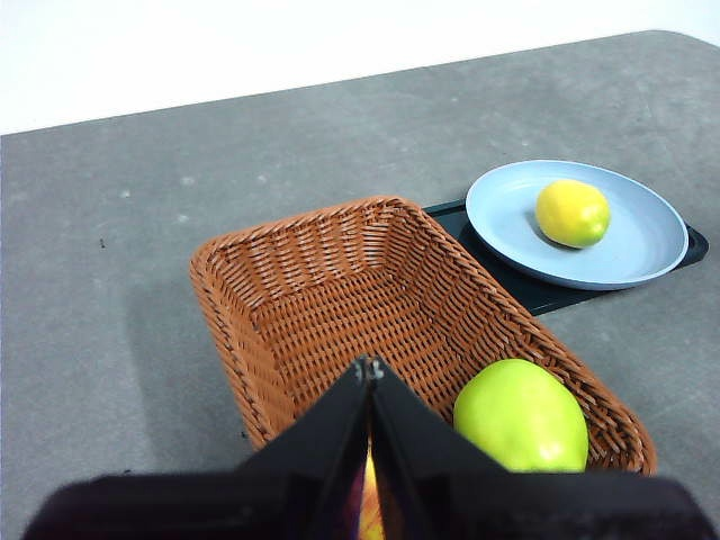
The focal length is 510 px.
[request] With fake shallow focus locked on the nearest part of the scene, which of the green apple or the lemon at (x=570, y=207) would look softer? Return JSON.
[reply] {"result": "the lemon"}
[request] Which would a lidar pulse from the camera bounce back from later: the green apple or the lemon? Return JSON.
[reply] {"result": "the lemon"}
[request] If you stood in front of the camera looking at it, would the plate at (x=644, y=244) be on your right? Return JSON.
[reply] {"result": "no"}
